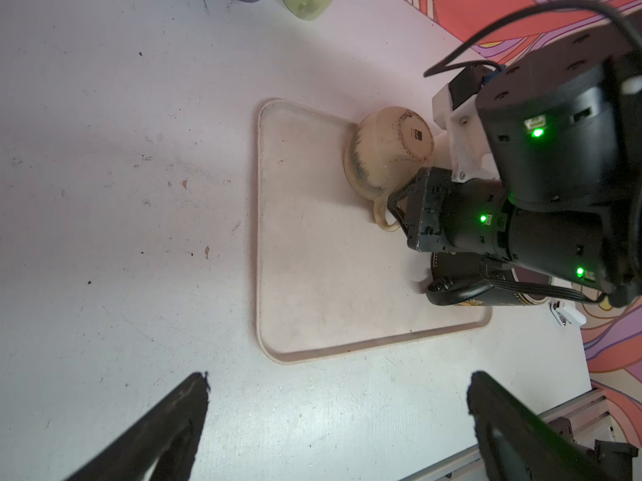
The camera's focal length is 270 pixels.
Under 40 centimeters from the camera, the pale tray at pixel (326,292)? Format: JSON
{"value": true}
Is it the case that the mug at pixel (388,153) is closer to the camera than the surface at (606,127)? Format: JSON
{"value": false}
Quick one: the surface at (529,249) or the surface at (634,455), which is farther out from the camera? Format: JSON
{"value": "surface at (634,455)"}
